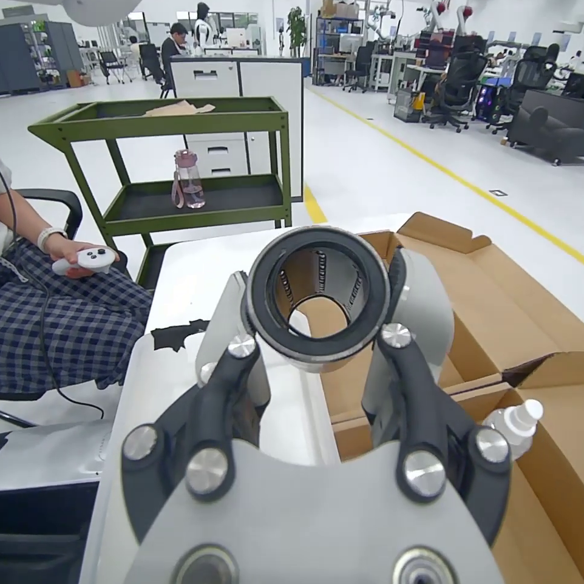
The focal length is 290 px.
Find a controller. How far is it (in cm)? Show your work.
Pixel: (97, 258)
Opposite edges: (54, 262), (115, 259)
Apparent size = sqrt((115 - 54)^2 + (262 - 259)^2) = 61 px
Actual size: about 11.8 cm
Depth = focal length * actual size / apparent size = 290 * 11.8 / 61 = 56.1 cm
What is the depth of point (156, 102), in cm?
100.7
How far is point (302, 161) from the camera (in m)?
2.062
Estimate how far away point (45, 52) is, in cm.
429.4
